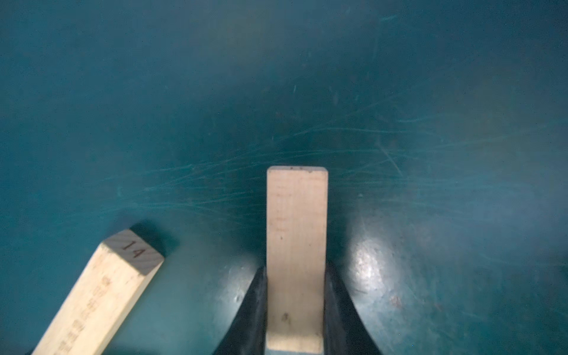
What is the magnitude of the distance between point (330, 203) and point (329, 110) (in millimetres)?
40

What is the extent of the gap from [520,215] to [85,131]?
209 mm

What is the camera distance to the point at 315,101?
90 millimetres

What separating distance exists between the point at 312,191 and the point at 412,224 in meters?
0.05

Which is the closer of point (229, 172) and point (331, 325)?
point (331, 325)

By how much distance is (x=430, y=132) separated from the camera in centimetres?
8.8

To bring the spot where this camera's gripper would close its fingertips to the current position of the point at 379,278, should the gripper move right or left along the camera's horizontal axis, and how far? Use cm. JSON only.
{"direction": "right", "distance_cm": 4.6}

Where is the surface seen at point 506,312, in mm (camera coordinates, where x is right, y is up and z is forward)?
(102, -65, 92)

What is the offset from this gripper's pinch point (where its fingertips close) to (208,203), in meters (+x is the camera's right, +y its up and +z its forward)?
(-0.037, 0.032, 0.004)

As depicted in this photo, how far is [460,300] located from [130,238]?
0.16 m

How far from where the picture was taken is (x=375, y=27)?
3.38 inches

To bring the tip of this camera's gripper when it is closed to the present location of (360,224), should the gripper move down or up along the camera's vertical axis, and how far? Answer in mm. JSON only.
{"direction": "up", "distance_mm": 24}

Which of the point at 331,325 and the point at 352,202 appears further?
the point at 352,202

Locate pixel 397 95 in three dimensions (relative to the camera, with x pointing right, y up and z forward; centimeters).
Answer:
(4.9, 2.8, 8.8)

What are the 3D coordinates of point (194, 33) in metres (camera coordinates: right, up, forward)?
(-0.042, 0.056, 0.091)

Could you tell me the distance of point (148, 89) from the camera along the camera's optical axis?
9.5cm

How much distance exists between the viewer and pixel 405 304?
0.10 m

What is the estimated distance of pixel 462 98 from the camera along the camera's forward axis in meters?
0.09

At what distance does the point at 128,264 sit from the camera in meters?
0.09

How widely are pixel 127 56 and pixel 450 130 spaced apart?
0.15 m

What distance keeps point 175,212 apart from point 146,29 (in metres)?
0.08

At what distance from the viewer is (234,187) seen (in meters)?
0.10

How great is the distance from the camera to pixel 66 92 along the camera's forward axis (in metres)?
0.10

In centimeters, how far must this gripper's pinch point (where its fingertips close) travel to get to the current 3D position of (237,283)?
2.5
